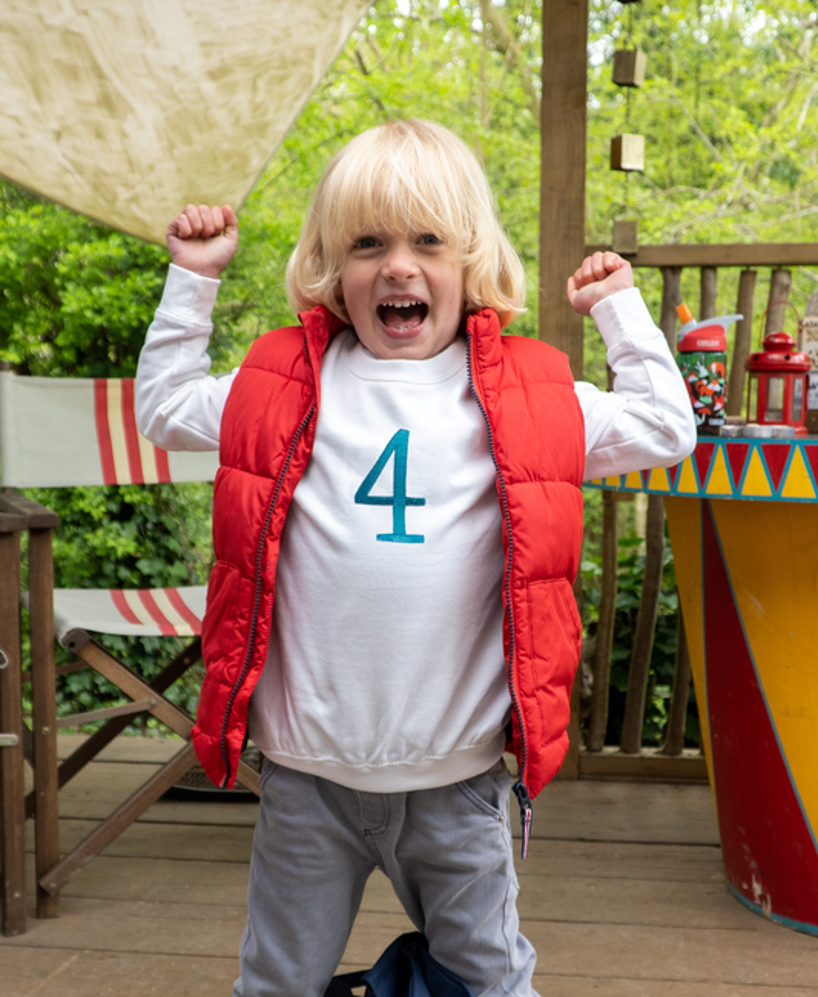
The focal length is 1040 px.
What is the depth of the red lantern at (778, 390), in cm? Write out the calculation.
Edge pixels: (779, 332), (773, 425)
True size ≈ 17.1 cm
Size in the image = √((779 − 773)² + (425 − 332)²) = 93 px
Depth = focal length × true size ÷ size in the image = 1040 × 17.1 ÷ 93 = 191.2 cm
